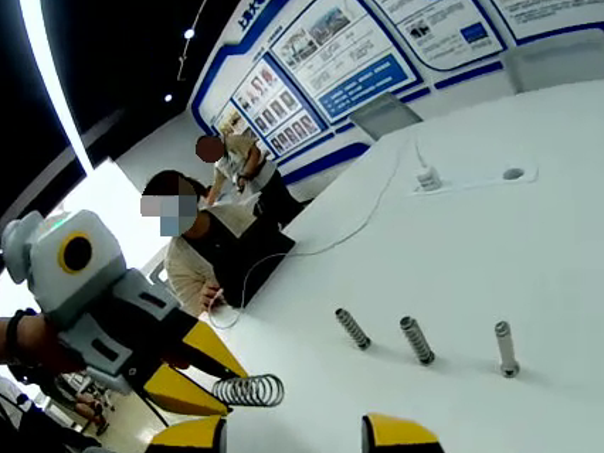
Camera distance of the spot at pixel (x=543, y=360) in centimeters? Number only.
16.3
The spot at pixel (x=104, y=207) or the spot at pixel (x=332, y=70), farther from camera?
spot at pixel (x=104, y=207)
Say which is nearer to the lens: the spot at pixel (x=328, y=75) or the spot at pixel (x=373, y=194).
spot at pixel (x=373, y=194)
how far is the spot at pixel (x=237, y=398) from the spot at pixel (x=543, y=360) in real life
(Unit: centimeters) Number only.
23.3
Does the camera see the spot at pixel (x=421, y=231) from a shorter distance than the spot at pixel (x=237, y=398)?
No
